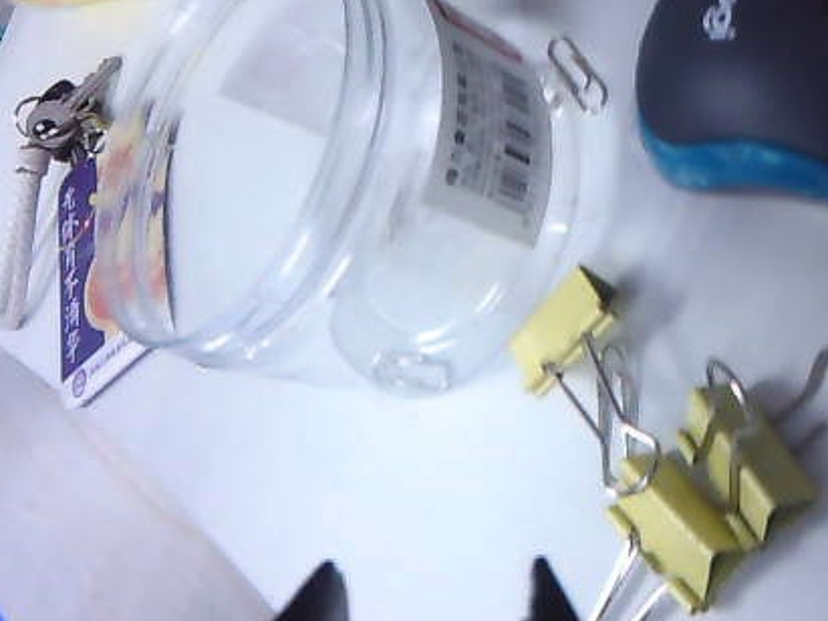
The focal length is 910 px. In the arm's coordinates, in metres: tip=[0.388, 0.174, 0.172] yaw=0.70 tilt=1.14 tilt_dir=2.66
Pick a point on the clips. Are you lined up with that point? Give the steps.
Clips: at (687, 488)
Spot straight below the gripper: (809, 614)
Offset right in the picture ≈ -0.016 m
Offset up in the picture ≈ 0.020 m
Picture right, in the arm's axes = (cos(yaw), sin(yaw)) = (cos(0.70), sin(0.70)) = (0.765, 0.644)
Picture up, in the arm's axes = (-sin(yaw), cos(yaw)) = (-0.644, 0.765)
Move = offset right × picture right + offset up × picture up = -0.016 × (0.765, 0.644) + 0.020 × (-0.644, 0.765) = (-0.025, 0.005) m
New position = tip + move = (0.388, 0.174) + (-0.025, 0.005) = (0.363, 0.179) m
Length of the move = √((-0.025)² + 0.005²) = 0.025 m
Lined up (within 0.02 m)? 0.025 ≥ 0.02, so no
